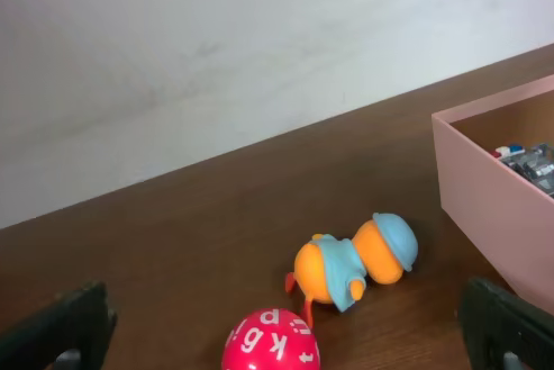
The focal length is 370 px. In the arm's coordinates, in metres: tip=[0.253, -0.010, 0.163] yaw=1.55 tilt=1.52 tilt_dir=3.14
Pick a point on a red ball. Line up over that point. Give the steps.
Red ball: pixel (271, 344)
Where the gripper would land: below the picture
Offset right in the picture ≈ -0.042 m
Offset up in the picture ≈ 0.069 m
Picture right, in the arm's axes = (cos(yaw), sin(yaw)) = (cos(1.55), sin(1.55)) = (0.021, 1.000)
Picture up, in the arm's axes = (-sin(yaw), cos(yaw)) = (-1.000, 0.021)
Move = offset right × picture right + offset up × picture up = -0.042 × (0.021, 1.000) + 0.069 × (-1.000, 0.021) = (-0.070, -0.041) m
Target = tip + move = (0.253, -0.010) + (-0.070, -0.041) = (0.183, -0.051) m
Length of the move = √((-0.070)² + (-0.041)²) = 0.081 m
Already lined up (within 0.02 m)? 0.081 ≥ 0.02, so no
